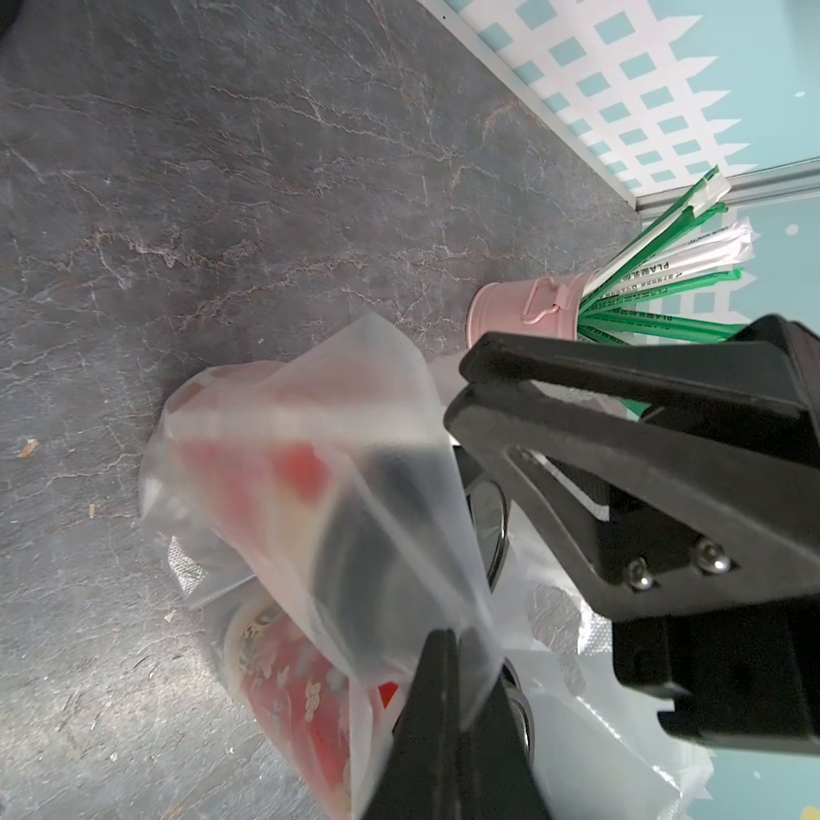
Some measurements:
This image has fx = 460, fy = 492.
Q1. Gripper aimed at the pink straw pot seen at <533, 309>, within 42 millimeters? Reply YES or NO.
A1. NO

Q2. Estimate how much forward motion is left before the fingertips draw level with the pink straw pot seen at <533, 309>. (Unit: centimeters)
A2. 31.4 centimeters

